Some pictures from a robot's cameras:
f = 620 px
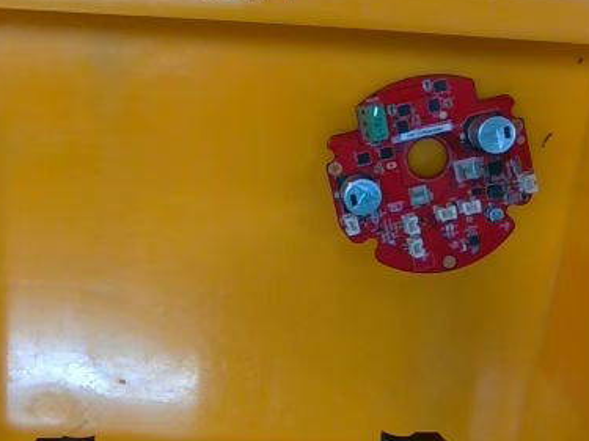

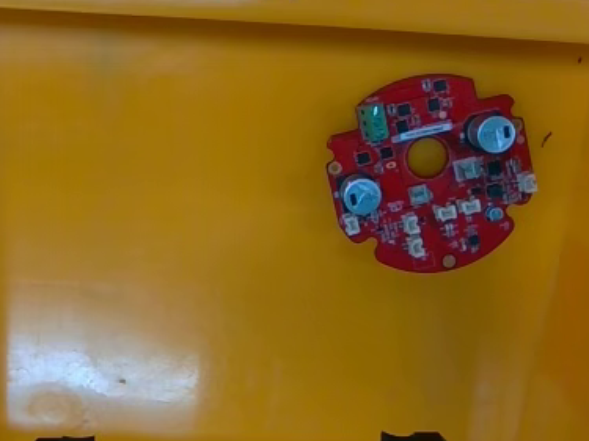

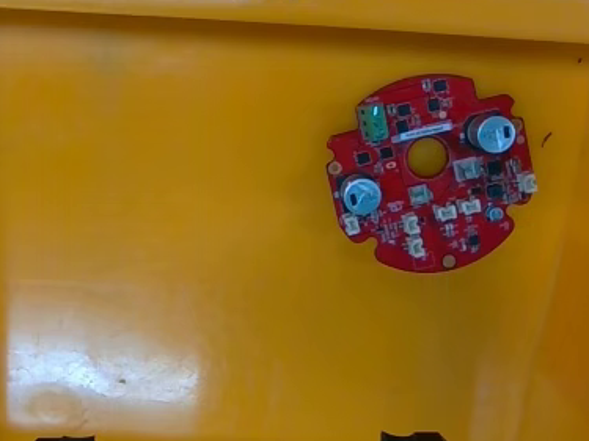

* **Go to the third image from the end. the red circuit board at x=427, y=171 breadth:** 9.1 centimetres
